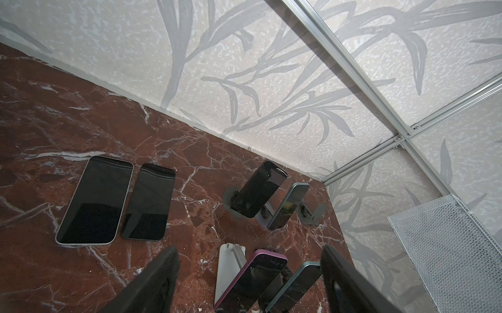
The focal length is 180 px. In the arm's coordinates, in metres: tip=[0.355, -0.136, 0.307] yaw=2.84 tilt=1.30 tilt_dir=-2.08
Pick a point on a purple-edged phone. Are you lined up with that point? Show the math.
Purple-edged phone: at (265, 264)
Going straight down, the gripper lands at: (129, 310)
Error right in the picture: about 0.159 m
Error up in the picture: about 0.052 m
Picture right, in the arm's axes = (cos(yaw), sin(yaw)) = (cos(2.84), sin(2.84)) = (-0.955, 0.297)
Picture up, in the arm's axes = (-sin(yaw), cos(yaw)) = (-0.297, -0.955)
Move = error right * picture right + error up * picture up = 0.159 * (-0.955, 0.297) + 0.052 * (-0.297, -0.955) = (-0.167, -0.002) m
Goal = tip + move = (0.355, -0.136) + (-0.167, -0.002) = (0.188, -0.138) m
Distance to move = sqrt((-0.167)^2 + (-0.002)^2) = 0.167 m
Lined up (within 0.02 m)? 0.167 >= 0.02, so no
